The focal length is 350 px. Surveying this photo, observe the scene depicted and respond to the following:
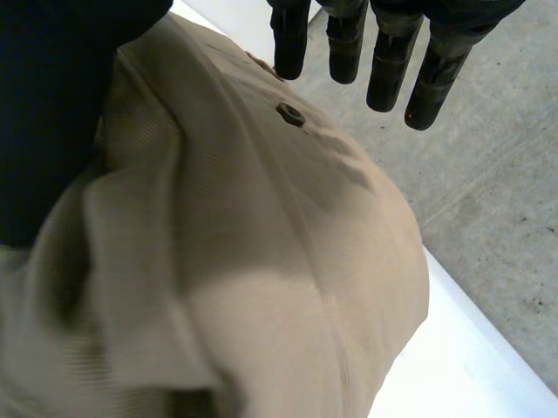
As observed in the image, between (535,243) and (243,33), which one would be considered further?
(243,33)

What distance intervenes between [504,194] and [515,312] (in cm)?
19.6

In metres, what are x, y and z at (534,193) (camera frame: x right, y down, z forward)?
(0.428, -0.021, 0.564)

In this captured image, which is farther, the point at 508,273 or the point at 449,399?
the point at 508,273

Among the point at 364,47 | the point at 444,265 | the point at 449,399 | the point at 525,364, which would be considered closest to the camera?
the point at 449,399

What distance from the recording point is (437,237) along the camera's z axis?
64.1cm

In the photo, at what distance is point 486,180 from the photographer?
60.7cm

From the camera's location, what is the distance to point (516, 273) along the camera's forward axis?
56.2 centimetres

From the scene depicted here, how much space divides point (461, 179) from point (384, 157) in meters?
0.157

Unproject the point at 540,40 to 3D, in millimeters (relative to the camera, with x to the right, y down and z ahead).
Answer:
(457, -287, 589)

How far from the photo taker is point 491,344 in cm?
43.6

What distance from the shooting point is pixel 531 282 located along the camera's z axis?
0.550 m

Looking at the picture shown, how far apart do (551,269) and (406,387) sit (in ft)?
1.635

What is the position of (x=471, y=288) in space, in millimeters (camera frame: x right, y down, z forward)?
(342, 145, 597)

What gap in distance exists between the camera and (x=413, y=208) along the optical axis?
0.674 meters

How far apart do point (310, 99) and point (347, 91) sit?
3.83 inches

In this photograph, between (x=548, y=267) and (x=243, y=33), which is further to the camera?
(x=243, y=33)

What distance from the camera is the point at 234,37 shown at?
2.603 feet

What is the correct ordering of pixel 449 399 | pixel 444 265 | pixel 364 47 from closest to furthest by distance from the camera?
pixel 449 399, pixel 444 265, pixel 364 47

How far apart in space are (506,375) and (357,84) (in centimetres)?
62.4

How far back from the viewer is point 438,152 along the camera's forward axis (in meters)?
0.660

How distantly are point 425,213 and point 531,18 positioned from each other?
0.387 metres

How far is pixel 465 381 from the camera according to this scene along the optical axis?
0.266 metres
